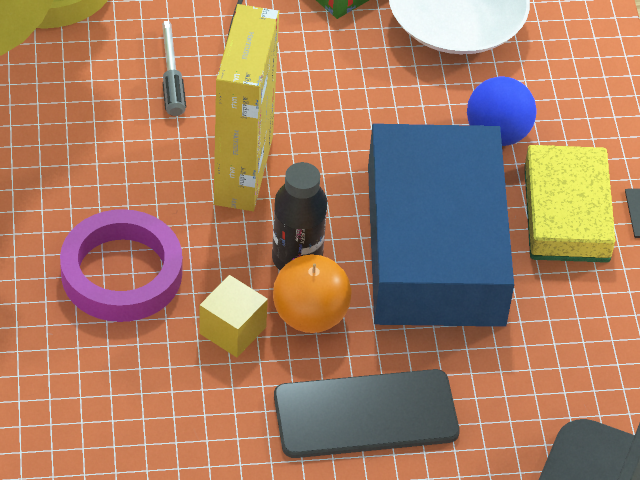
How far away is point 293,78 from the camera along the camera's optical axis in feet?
7.017

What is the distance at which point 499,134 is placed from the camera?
2025 mm

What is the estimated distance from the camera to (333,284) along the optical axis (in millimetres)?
1914

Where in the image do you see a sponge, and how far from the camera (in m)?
[569,203], 2.019 m

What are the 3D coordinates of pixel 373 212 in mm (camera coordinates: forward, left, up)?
(1994, -48, 24)

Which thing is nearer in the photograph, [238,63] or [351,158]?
[238,63]

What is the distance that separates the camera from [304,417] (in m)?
1.888

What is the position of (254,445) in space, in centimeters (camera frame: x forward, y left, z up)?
(187.8, 5.5, -17.2)

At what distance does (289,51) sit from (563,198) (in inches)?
12.58

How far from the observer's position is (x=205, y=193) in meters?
2.045

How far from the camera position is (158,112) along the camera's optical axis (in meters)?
2.103

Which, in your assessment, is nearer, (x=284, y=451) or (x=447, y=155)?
(x=284, y=451)

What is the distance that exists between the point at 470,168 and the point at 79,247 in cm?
35.4

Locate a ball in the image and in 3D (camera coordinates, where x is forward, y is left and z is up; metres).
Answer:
(503,108), at (2.050, -0.168, 0.120)

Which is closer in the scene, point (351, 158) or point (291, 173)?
point (291, 173)

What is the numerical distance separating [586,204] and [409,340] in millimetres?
212

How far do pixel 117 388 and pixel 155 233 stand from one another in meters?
0.155

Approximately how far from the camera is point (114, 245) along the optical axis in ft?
6.570

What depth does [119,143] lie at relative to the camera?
6.815 ft
